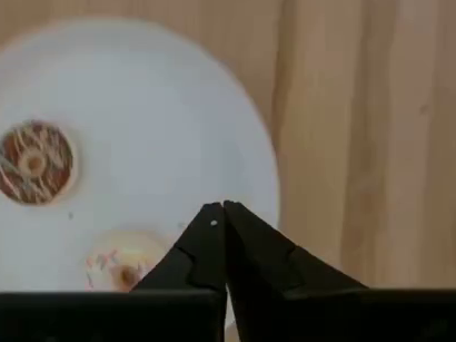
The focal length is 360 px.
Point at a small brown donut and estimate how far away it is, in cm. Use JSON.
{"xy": [33, 163], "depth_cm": 20.0}
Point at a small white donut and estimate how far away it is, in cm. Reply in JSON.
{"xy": [118, 262], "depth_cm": 20.7}
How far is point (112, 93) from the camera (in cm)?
21.5
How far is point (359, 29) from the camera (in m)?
0.218
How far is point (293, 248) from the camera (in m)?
0.073
